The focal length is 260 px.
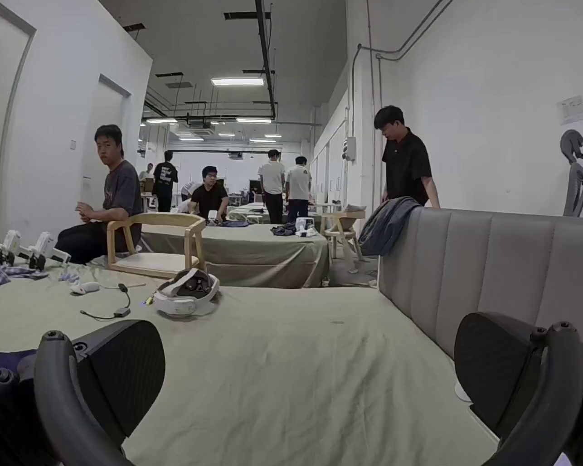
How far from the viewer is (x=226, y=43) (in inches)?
220.72

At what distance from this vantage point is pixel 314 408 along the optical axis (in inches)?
16.86

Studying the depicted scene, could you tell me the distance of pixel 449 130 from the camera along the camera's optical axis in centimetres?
230.7

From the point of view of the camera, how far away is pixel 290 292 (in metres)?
1.070

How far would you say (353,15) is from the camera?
3.545m

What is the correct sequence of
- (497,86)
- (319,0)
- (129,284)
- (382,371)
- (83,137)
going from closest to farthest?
1. (382,371)
2. (129,284)
3. (497,86)
4. (83,137)
5. (319,0)

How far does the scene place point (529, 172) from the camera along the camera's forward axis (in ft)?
4.314

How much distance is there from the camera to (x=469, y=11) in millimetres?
1452

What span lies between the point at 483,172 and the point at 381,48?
2880 millimetres

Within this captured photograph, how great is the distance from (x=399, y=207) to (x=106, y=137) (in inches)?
66.99

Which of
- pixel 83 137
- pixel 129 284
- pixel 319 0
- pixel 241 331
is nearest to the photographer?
pixel 241 331

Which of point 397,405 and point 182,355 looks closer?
point 397,405

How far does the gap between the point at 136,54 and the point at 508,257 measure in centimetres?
452.9

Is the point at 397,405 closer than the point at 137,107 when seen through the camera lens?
Yes

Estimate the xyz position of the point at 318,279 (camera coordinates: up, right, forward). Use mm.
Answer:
(-409, 226, 2226)

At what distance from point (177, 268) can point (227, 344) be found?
85.3 cm

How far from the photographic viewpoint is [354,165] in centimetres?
398.8

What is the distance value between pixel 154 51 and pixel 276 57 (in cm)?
374.6

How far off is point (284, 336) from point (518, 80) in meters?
2.327

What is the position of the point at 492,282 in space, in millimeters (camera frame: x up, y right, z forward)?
(-118, 401, 415)

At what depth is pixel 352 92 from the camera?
3.948 meters

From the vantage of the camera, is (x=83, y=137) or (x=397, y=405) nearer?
(x=397, y=405)

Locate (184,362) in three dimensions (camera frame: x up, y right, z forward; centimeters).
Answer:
(-31.5, -25.5, 54.4)
